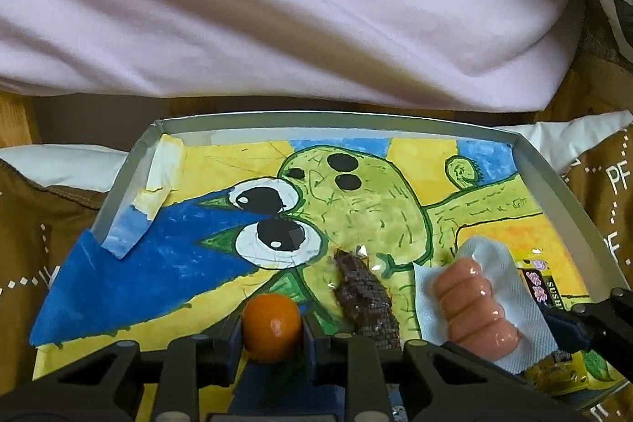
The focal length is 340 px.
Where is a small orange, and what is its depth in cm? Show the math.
Location: (271, 326)
Opposite edges: (271, 293), (271, 363)
Apparent span = 363 - 293 = 70 px
Physical span ≈ 3.0 cm
Distance = focal length * physical span / apparent span = 340 * 3.0 / 70 = 14.6 cm
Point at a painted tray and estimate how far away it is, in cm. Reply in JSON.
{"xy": [544, 179], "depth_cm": 22.7}
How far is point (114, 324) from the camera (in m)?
0.169
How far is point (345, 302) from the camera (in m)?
0.179
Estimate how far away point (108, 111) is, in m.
0.276
